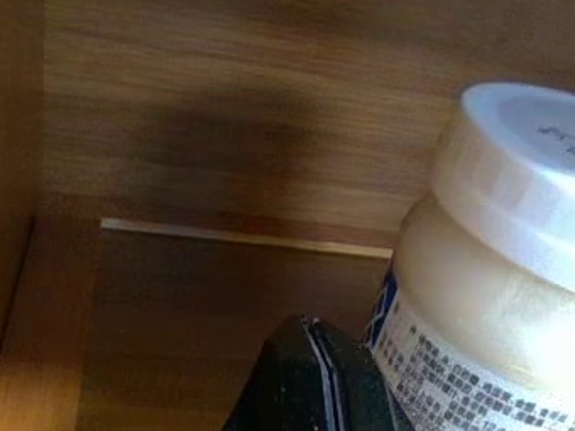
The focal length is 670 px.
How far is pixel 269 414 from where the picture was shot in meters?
0.078

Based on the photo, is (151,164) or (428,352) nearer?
(428,352)

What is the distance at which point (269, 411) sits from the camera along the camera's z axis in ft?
0.256

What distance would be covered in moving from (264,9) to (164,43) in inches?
1.34

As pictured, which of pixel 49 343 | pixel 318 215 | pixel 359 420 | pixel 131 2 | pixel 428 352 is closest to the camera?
pixel 359 420

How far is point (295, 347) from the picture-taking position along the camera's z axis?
0.091 meters

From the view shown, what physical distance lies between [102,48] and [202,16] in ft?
0.110

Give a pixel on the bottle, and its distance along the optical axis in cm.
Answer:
(550, 352), 9.6 cm

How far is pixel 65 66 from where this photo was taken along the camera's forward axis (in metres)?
0.219

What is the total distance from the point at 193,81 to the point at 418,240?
0.141 metres

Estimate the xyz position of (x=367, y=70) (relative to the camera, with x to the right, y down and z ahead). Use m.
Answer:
(0.028, -0.050, 0.241)

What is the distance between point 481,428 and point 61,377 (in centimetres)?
10.2

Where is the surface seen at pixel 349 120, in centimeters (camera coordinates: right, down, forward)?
(2.2, -3.4, 25.0)

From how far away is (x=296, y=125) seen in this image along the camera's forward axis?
0.248m

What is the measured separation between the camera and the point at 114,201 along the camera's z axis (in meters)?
0.246

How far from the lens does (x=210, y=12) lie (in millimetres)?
221

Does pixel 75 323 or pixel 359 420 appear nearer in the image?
pixel 359 420

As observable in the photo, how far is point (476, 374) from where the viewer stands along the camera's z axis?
10.2 centimetres
